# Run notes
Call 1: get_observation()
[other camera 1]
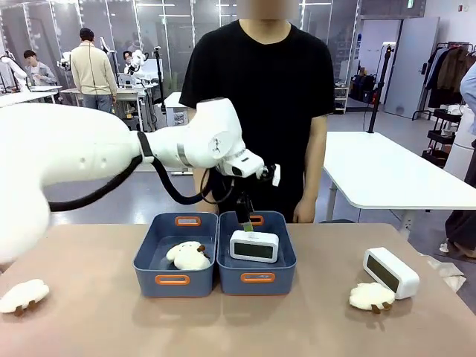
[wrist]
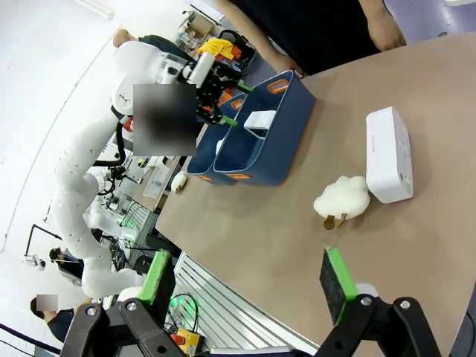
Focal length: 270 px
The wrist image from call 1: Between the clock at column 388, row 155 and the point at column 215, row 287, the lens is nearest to the clock at column 388, row 155.
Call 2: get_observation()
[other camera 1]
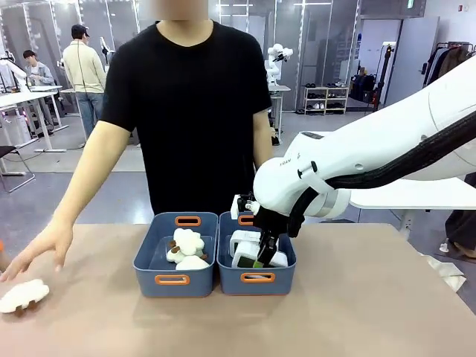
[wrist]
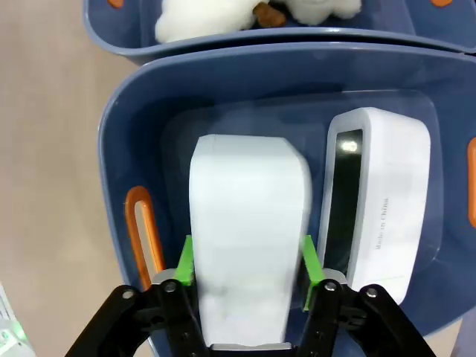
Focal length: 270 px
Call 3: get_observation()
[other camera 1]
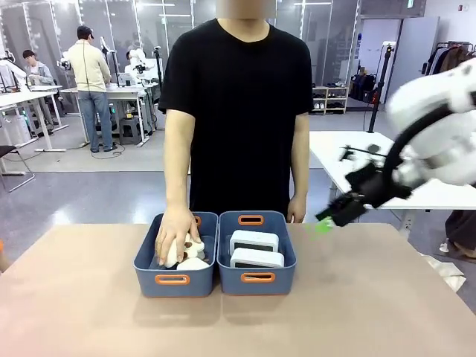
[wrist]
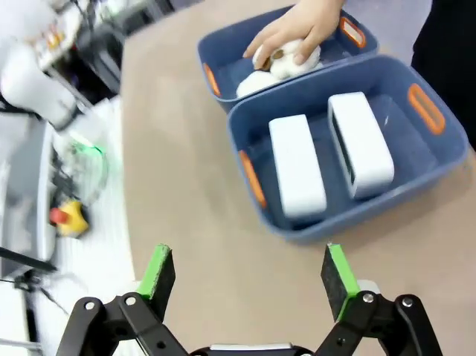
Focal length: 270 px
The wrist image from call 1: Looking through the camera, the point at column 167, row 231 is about 1.034 m away.
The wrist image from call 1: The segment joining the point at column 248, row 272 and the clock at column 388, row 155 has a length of 0.364 m.
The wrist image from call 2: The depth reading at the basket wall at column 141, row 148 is 0.161 m.
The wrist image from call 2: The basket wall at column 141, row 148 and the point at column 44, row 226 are 0.150 m apart.
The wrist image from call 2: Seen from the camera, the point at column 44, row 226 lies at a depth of 0.210 m.
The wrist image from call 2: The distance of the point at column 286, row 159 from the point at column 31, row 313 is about 0.321 m.
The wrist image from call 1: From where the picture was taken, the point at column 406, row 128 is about 0.358 m away.
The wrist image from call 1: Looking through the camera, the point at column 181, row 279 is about 1.078 m away.
